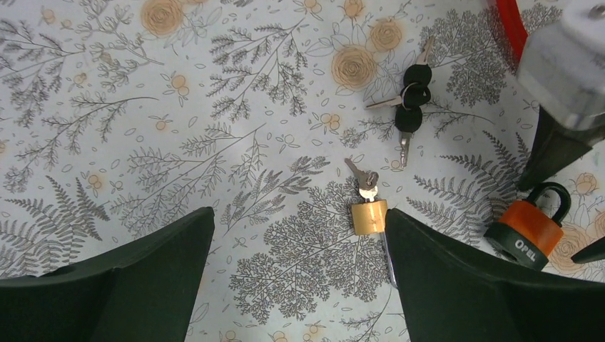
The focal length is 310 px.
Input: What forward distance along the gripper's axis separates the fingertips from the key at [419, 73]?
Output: 14.9 centimeters
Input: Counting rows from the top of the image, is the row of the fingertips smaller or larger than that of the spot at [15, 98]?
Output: larger
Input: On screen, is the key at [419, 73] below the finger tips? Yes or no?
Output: no
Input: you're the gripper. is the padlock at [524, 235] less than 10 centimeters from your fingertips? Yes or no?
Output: no
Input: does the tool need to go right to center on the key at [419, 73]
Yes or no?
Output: yes
